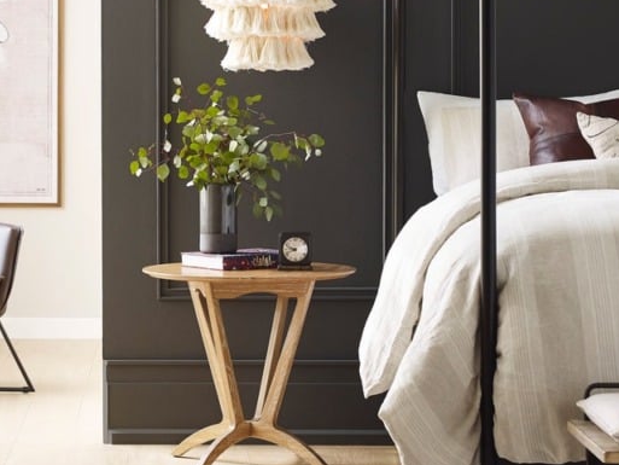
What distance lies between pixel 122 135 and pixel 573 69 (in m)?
1.49

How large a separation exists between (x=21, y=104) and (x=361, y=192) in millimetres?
2462

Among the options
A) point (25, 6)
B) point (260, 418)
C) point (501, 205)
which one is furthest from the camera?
point (25, 6)

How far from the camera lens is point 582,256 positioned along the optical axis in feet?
8.65

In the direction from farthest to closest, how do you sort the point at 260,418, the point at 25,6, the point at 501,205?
the point at 25,6 > the point at 260,418 > the point at 501,205

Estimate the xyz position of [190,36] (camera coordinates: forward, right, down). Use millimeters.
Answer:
(4084, -378, -619)

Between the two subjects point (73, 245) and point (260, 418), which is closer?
point (260, 418)

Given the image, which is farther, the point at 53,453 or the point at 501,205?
the point at 53,453

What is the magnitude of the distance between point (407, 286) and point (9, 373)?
2690mm

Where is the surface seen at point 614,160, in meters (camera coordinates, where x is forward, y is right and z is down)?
(3.16, 0.75, -0.18)

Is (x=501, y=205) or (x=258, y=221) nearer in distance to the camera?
(x=501, y=205)

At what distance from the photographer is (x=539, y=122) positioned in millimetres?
3888

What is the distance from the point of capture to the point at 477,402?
260 centimetres

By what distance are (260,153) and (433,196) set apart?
669 millimetres

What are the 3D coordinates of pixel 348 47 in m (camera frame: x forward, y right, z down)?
(4.11, 0.12, -0.59)

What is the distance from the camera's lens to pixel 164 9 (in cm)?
406

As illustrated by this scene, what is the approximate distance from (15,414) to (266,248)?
1071 mm

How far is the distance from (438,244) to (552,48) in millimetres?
1594

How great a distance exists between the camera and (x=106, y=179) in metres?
4.06

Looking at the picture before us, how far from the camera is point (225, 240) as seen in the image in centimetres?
367

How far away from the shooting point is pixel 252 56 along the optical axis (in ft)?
12.7

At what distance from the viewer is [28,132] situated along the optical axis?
601 centimetres

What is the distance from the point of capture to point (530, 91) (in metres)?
4.25
